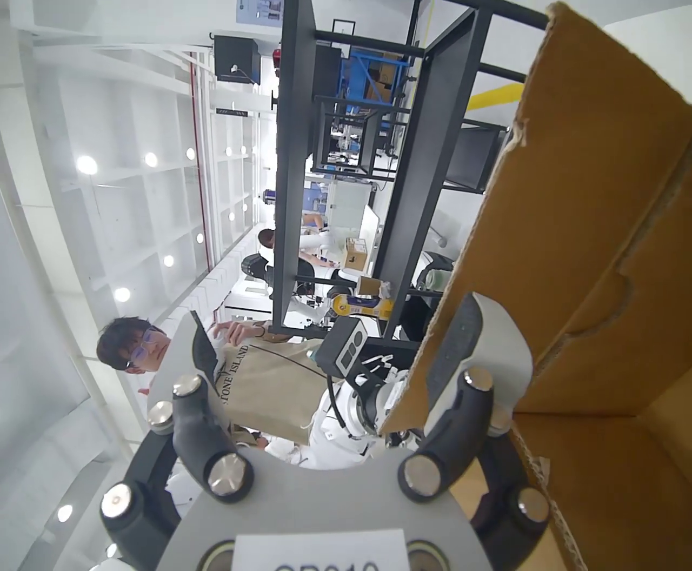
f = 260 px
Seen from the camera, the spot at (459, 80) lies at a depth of 48.9 cm.
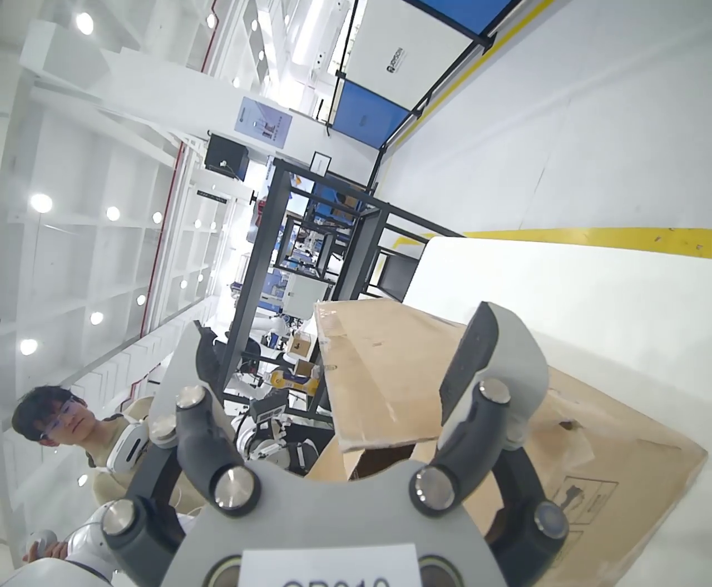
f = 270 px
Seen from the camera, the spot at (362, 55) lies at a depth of 275.3 cm.
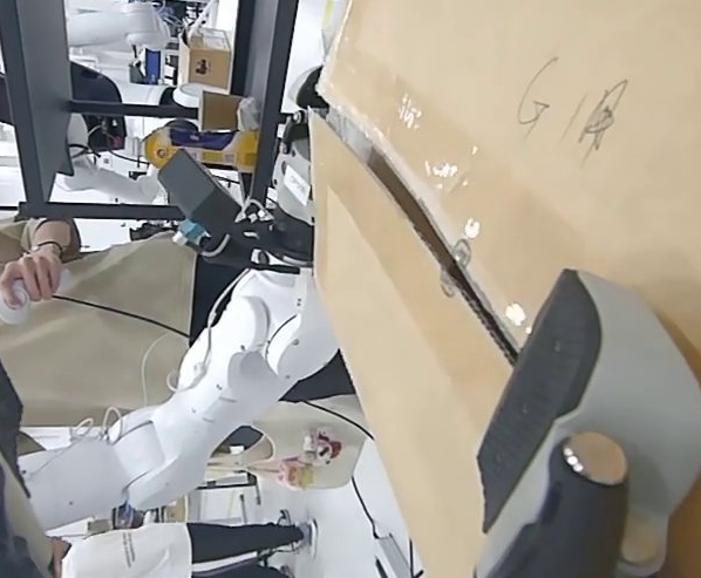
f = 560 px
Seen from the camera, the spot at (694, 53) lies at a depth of 9.6 cm.
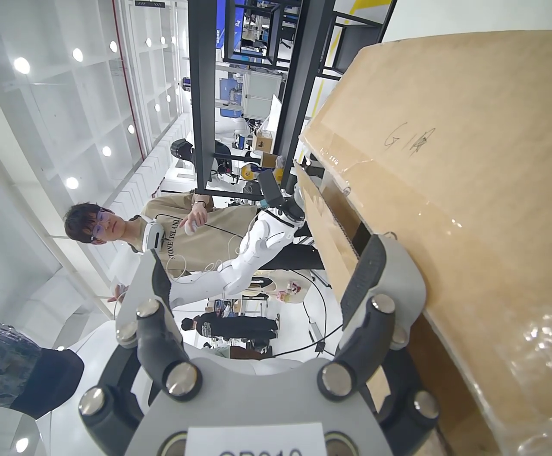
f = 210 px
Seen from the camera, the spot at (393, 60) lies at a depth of 15.8 cm.
